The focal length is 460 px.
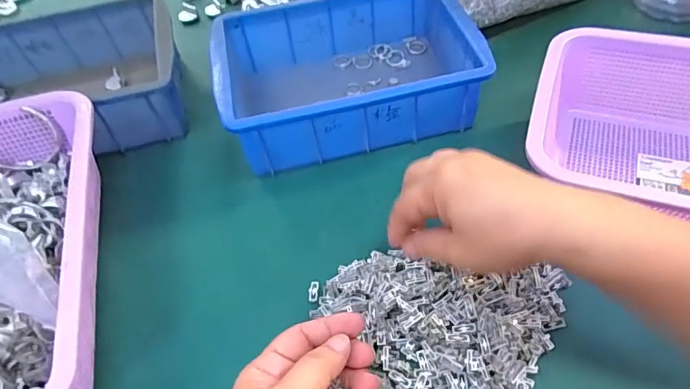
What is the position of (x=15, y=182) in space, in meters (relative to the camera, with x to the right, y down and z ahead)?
(-0.288, -0.010, 0.423)

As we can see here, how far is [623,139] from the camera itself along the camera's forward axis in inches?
16.95

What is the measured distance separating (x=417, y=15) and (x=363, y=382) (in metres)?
0.42

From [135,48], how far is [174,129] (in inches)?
6.07

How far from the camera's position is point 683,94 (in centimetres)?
41.9

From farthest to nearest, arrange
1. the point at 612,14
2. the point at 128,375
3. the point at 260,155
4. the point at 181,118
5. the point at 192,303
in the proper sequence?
the point at 612,14 → the point at 181,118 → the point at 260,155 → the point at 192,303 → the point at 128,375

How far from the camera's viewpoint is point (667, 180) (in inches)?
15.24

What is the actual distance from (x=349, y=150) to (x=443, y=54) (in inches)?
6.20

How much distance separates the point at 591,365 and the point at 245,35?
0.45 meters

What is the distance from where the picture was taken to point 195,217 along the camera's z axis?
42.6 cm

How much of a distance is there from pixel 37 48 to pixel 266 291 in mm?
410

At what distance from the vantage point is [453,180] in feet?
0.83

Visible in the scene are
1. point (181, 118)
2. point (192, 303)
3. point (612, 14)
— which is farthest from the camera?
point (612, 14)

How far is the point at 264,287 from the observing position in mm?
373

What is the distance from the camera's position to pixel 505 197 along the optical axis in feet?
0.79

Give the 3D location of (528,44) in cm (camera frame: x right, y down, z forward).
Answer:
(20.3, -16.4, 51.1)

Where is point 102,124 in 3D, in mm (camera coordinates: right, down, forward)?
(-230, -65, 458)

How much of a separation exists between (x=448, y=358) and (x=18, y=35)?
0.56 meters

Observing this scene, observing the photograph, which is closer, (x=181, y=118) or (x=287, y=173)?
(x=287, y=173)

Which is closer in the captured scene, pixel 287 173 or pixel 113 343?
pixel 113 343

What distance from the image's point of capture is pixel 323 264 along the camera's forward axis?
14.95 inches

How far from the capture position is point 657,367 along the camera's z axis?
28.8 cm

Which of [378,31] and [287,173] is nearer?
[287,173]
